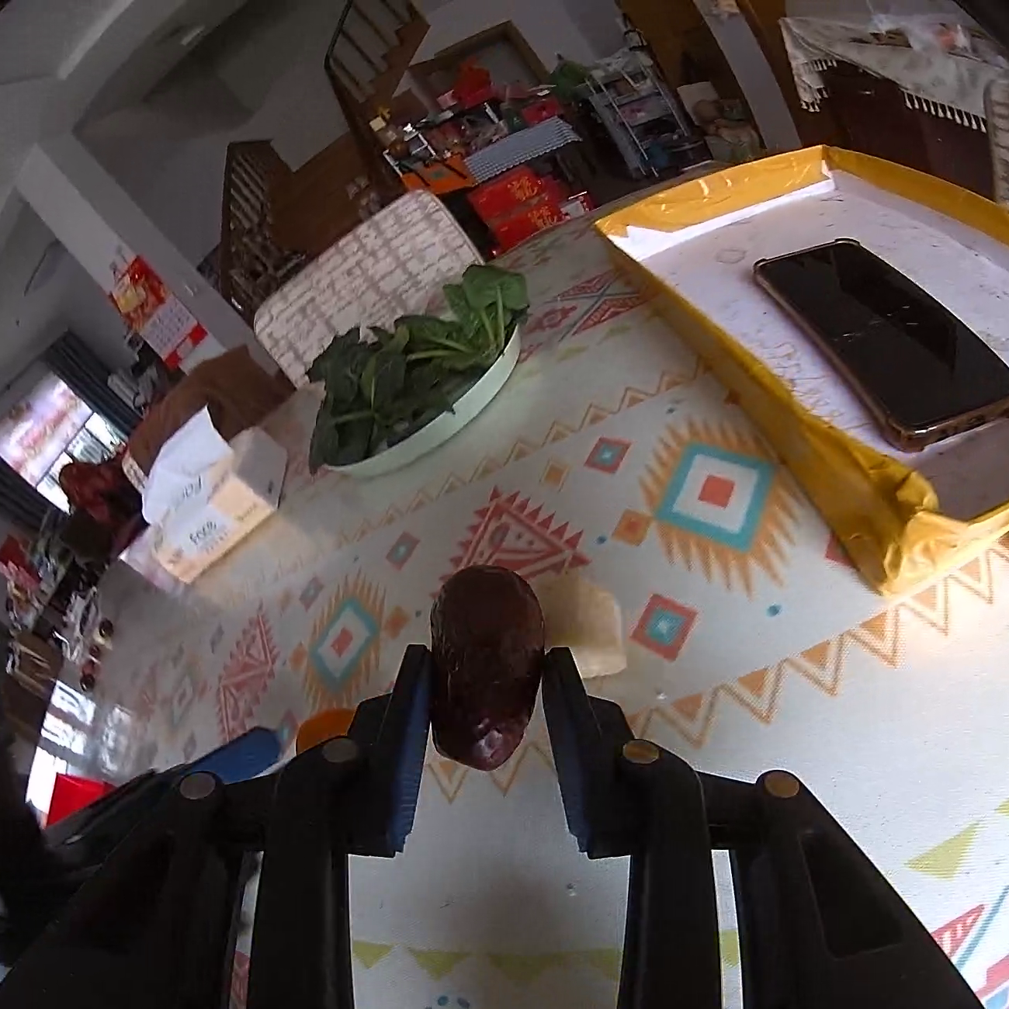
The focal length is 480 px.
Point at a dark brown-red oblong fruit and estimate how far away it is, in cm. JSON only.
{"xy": [487, 660], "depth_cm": 10.8}
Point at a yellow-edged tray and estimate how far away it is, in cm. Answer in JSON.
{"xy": [871, 497], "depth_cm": 9.1}
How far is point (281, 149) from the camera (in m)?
3.398
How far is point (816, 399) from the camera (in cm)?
15.2
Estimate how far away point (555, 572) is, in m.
0.183
